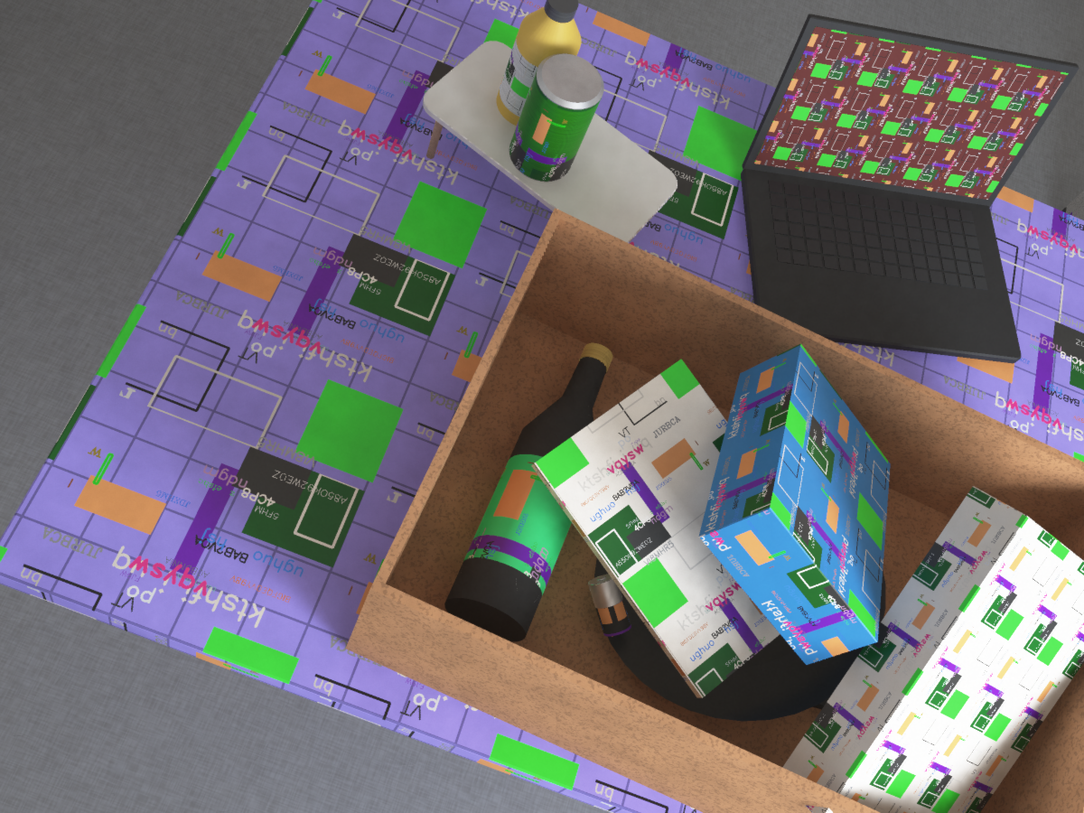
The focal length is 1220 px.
Prompt: Give the range difference of the laptop at (892, 186) relative to the book at (656, 520). Roughly is fine. Answer in a sentence.
Response: Behind the book at (656, 520), at a greater camera distance, sits the laptop at (892, 186), by 16 inches.

Prompt: Roughly how far is the box at (801, 508) from the laptop at (892, 186) in the actual scene? Roughly is fine. Answer in a sentence.
Response: Between the box at (801, 508) and the laptop at (892, 186), the distance is 25 inches.

Prompt: Which is further off, the spot at (434, 755) or the box at (801, 508)? Answer in a sentence.
Response: Of the pair the spot at (434, 755) and the box at (801, 508), the one farther out is the spot at (434, 755).

Prompt: Quick one: depth of the bottle at (525, 517)? Roughly is fine. Answer in a sentence.
Response: The distance from the camera to the bottle at (525, 517) is 42 inches.

Prompt: What depth would a depth sensor at the camera report for the spot at (1041, 796)? Roughly is fine. Answer in a sentence.
Response: The spot at (1041, 796) appears at a camera distance of 41 inches.

Prompt: What's the distance from my viewpoint to the spot at (610, 617)? Roughly is fine. Answer in a sentence.
Response: The distance between the lens and the spot at (610, 617) is 43 inches.

